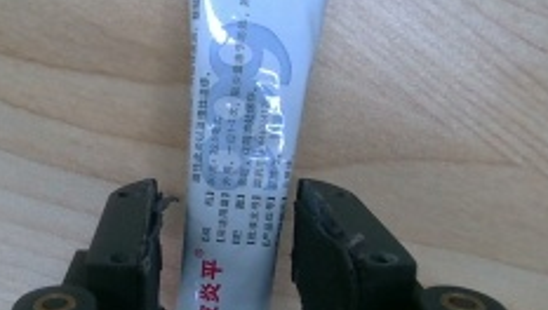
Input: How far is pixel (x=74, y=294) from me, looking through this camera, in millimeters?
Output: 65
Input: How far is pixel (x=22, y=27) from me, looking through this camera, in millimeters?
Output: 102
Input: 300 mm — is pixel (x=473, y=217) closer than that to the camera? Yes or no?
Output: Yes
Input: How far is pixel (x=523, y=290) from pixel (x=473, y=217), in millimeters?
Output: 24
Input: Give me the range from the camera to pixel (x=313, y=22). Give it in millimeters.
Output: 82
